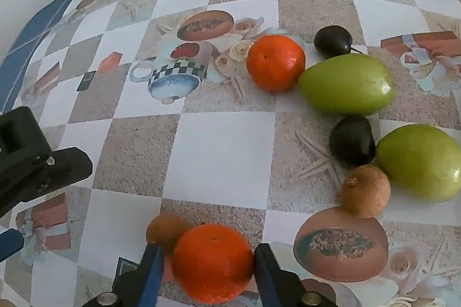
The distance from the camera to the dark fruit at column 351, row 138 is twelve centimetres.
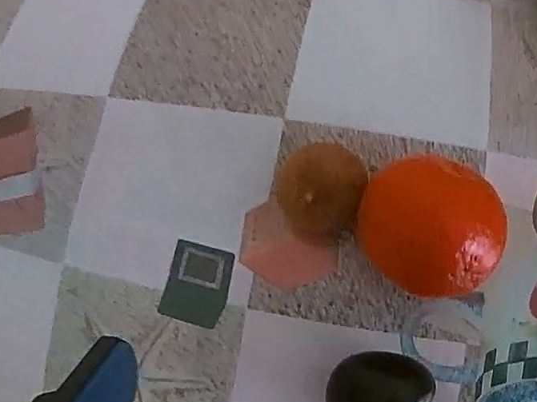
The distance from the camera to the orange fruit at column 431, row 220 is twelve centimetres.
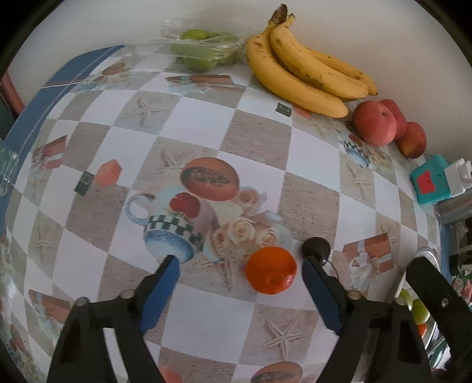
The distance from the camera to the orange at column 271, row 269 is twelve centimetres.
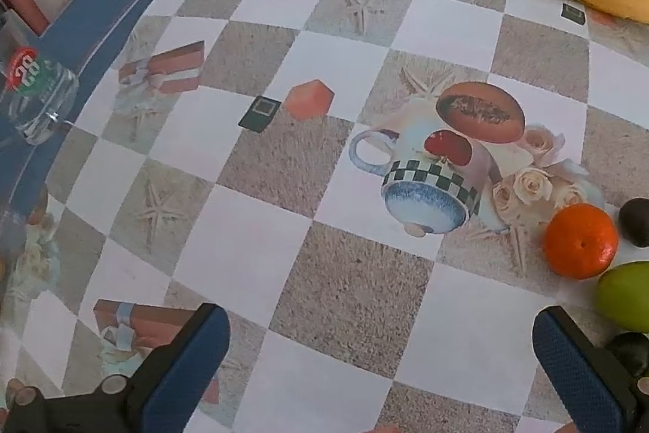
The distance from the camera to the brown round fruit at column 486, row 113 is twenty-one centimetres.
